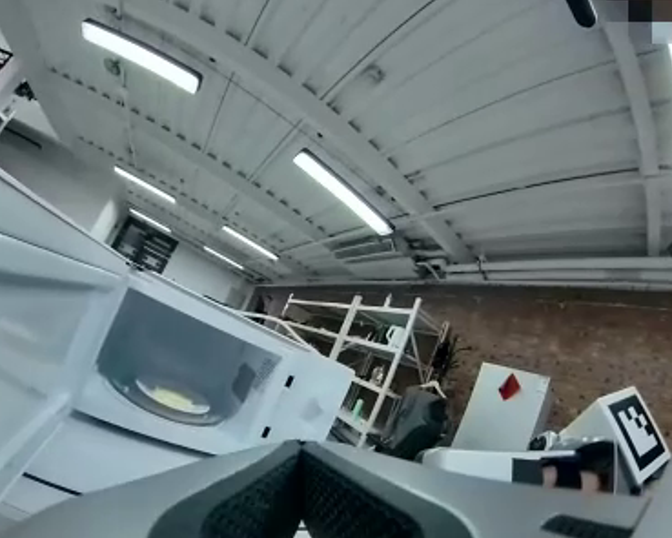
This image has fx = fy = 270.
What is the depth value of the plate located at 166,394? approximately 40.3 cm
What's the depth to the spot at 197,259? approximately 422.1 cm
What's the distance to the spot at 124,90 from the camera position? approximately 240.6 cm
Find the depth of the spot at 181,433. approximately 34.0 cm
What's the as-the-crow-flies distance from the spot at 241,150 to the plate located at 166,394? approximately 330.2 cm
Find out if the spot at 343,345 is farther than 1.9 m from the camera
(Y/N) Y
